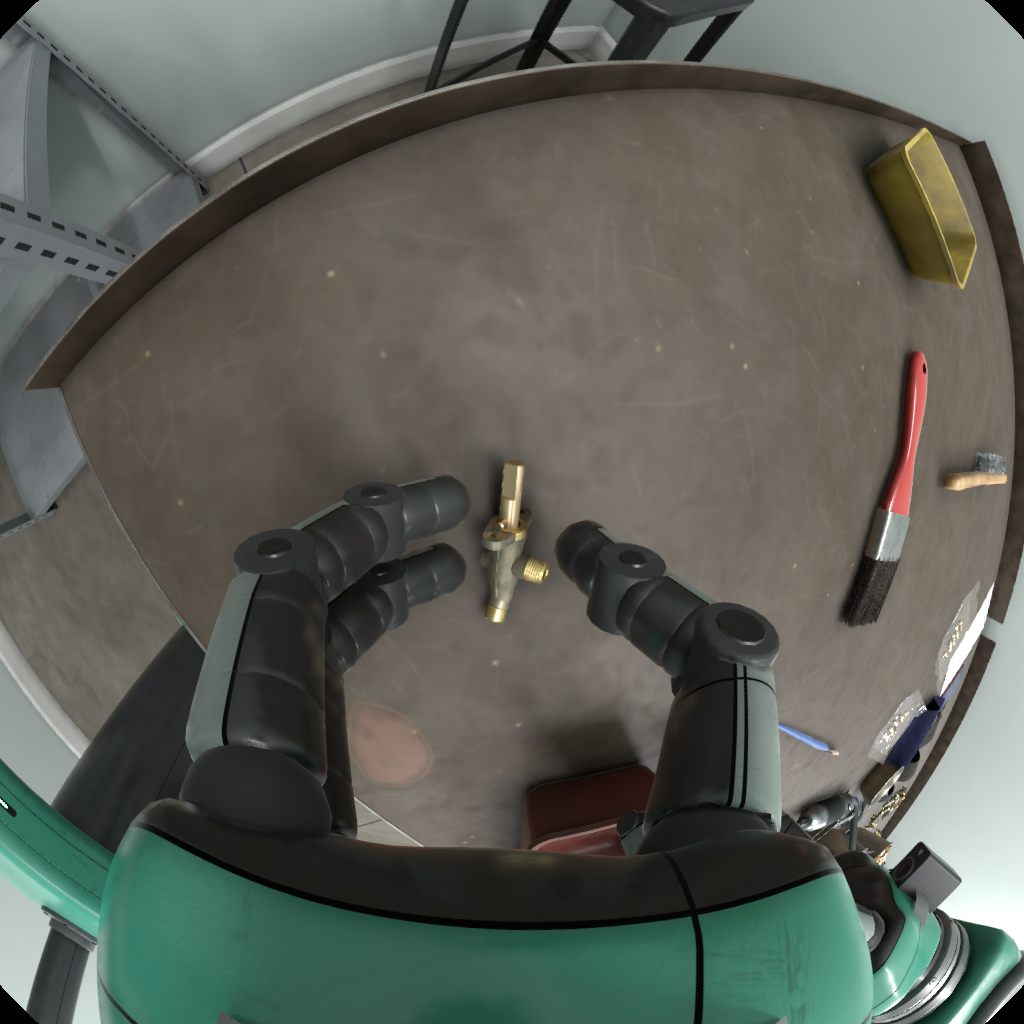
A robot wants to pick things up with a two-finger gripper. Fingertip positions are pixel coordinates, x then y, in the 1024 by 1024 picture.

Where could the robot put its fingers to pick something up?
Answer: [[452, 547], [565, 533]]

